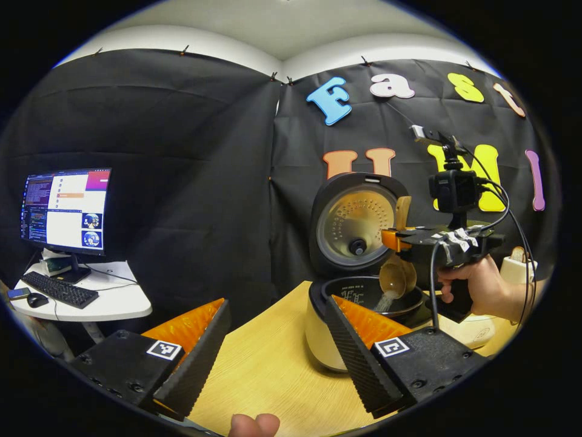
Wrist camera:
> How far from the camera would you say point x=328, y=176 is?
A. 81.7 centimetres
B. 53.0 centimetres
A
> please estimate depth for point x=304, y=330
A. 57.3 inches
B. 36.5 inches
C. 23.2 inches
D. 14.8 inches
D
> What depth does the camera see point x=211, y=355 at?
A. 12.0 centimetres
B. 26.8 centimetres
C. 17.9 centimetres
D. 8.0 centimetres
D
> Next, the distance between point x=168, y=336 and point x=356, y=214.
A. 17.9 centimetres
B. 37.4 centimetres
B
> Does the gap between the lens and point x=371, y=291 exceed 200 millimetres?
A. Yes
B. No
A
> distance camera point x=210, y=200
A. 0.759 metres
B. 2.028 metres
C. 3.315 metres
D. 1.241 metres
A
